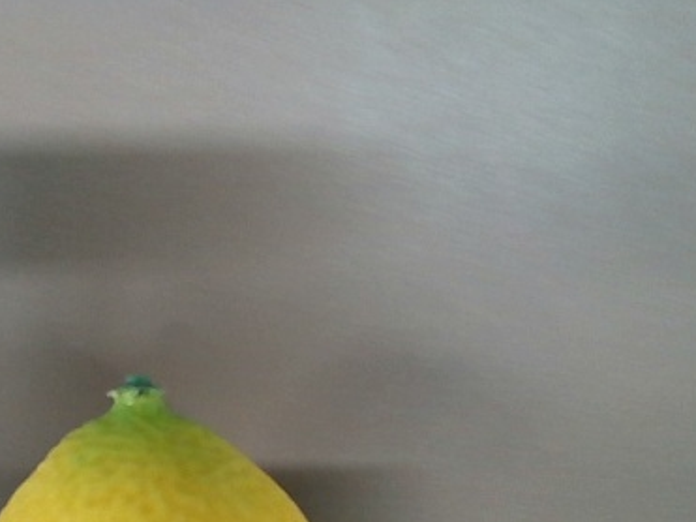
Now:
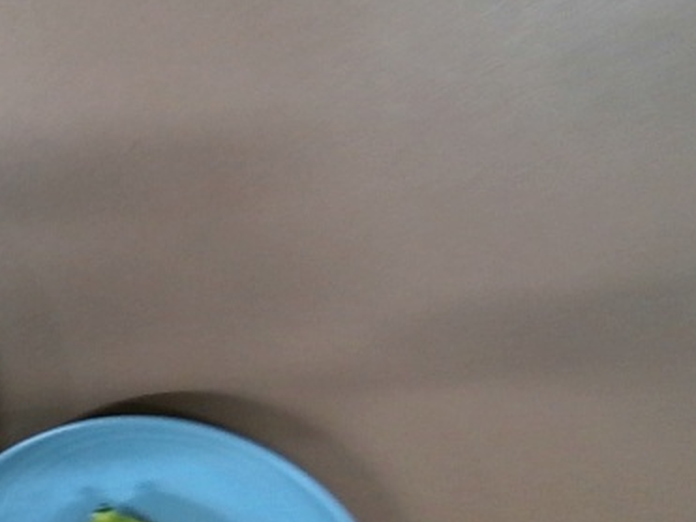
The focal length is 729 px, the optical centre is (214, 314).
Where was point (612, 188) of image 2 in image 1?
out of view
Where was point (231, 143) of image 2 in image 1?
out of view
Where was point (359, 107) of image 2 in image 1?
out of view
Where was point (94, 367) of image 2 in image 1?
out of view
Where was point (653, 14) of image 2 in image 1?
out of view
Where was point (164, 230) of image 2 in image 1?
out of view
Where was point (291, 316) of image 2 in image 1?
out of view
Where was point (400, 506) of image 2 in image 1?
out of view
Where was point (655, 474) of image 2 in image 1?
out of view
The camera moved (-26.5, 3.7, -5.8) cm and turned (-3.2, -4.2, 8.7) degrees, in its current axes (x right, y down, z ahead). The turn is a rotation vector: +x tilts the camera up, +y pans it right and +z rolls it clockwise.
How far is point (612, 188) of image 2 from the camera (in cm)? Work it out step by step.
Match in image 1: out of view, so can't triangulate
Depth by eye ≈ 25.6 cm
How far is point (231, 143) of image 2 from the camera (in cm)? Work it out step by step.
Match in image 1: out of view, so can't triangulate
Depth by eye ≈ 26.6 cm
